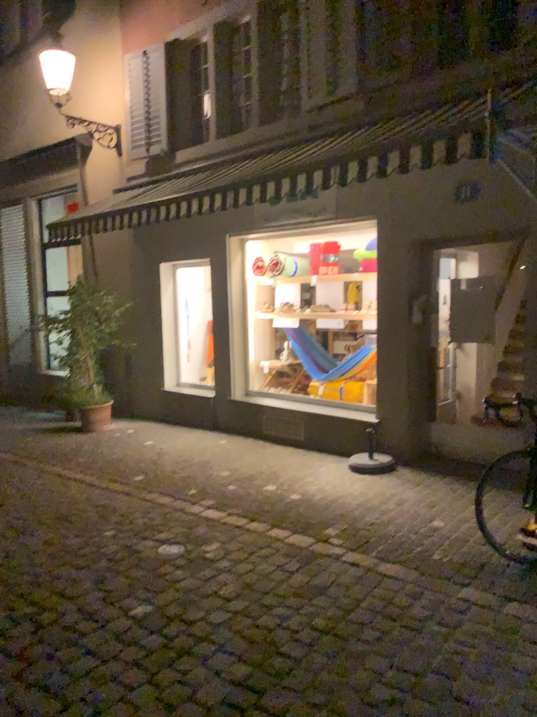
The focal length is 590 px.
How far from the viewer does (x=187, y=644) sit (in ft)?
9.44

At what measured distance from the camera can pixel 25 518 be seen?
4625 mm

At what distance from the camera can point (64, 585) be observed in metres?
3.52

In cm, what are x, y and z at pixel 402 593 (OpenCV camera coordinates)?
(76, 135, 332)

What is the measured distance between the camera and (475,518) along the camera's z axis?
362cm

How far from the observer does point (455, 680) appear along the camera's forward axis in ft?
8.40

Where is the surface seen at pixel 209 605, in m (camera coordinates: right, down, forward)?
(-0.31, 1.39, 3.25)

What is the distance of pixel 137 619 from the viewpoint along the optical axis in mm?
3123

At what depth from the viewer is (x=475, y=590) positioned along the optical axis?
332 cm

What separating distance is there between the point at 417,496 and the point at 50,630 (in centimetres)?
290

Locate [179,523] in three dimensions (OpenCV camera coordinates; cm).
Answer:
(-67, 130, 448)

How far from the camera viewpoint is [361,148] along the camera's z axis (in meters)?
4.50

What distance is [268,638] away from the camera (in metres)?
2.91

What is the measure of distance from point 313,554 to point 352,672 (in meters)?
1.23
